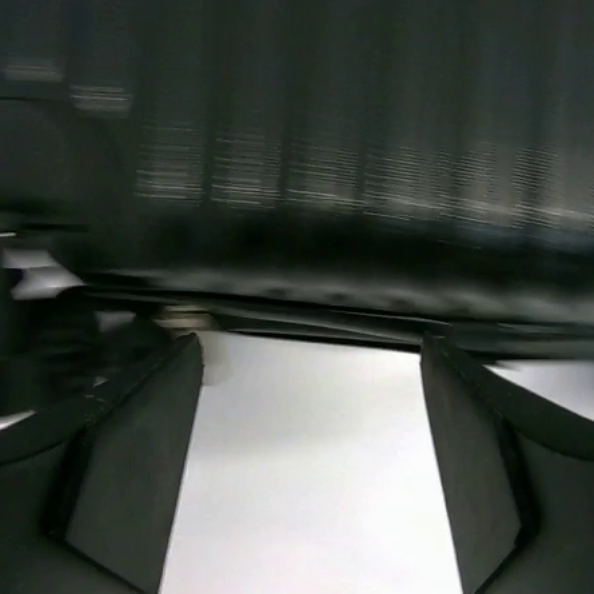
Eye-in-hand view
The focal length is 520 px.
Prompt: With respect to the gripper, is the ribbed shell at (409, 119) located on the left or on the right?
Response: right

